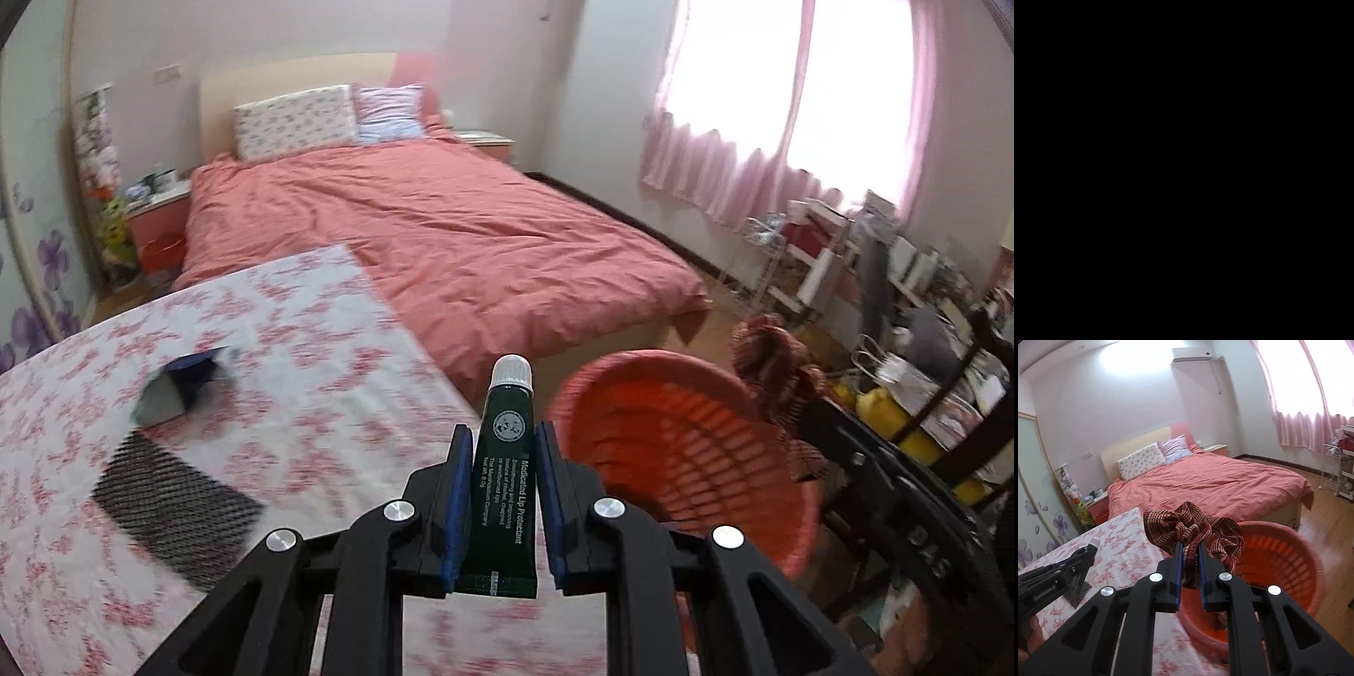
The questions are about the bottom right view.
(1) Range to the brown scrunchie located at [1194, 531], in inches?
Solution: That's 5.1 in.
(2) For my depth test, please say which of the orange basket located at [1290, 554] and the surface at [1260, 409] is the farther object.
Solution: The farther one is the surface at [1260, 409].
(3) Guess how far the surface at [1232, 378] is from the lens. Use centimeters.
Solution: Roughly 220.5 cm from the viewpoint.
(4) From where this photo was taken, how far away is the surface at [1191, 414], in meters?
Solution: 2.461 m or so.
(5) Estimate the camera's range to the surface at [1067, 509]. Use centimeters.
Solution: Roughly 208.0 cm.
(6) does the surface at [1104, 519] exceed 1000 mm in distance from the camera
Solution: yes
